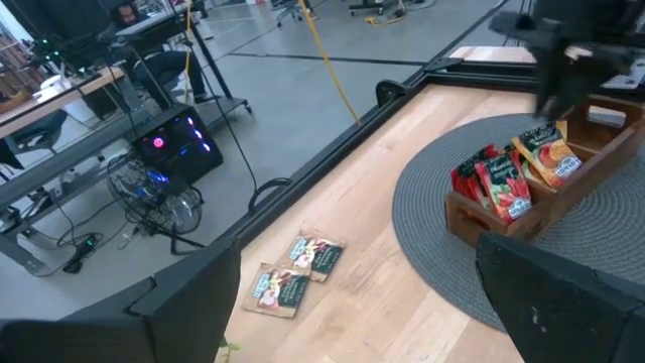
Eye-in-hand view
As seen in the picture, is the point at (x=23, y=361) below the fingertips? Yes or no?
Yes.
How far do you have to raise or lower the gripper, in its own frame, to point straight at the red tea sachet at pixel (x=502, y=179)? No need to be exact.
Move the gripper 5 centimetres down.
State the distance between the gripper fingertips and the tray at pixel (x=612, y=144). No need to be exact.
About 39 centimetres from the tray at pixel (x=612, y=144).
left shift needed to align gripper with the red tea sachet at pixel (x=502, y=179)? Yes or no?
no
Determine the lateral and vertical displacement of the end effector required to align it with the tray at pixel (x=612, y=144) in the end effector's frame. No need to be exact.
Move 30 centimetres right and 2 centimetres down.
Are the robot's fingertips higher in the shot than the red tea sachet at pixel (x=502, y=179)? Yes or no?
No.
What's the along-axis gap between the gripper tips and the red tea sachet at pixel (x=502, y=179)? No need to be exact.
Roughly 22 centimetres ahead of the tips.
